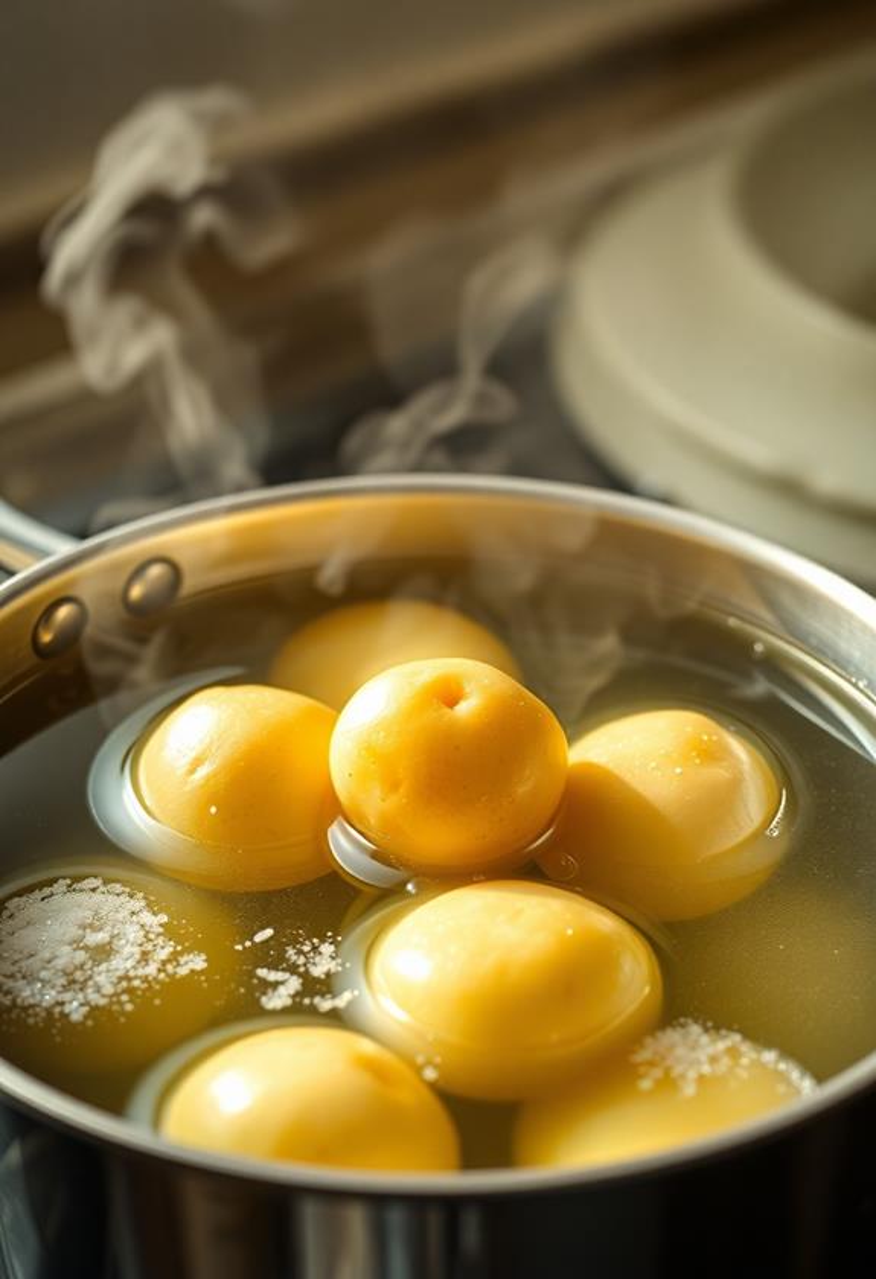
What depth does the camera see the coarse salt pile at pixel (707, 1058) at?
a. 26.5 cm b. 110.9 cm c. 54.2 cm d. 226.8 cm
c. 54.2 cm
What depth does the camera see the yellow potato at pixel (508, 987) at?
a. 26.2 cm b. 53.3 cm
b. 53.3 cm
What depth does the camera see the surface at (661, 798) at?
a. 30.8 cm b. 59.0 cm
b. 59.0 cm
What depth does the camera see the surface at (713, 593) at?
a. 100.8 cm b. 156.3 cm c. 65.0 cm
c. 65.0 cm
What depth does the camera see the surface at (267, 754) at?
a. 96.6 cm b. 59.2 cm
b. 59.2 cm
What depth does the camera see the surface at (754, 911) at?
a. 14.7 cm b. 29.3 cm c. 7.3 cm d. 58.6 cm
d. 58.6 cm
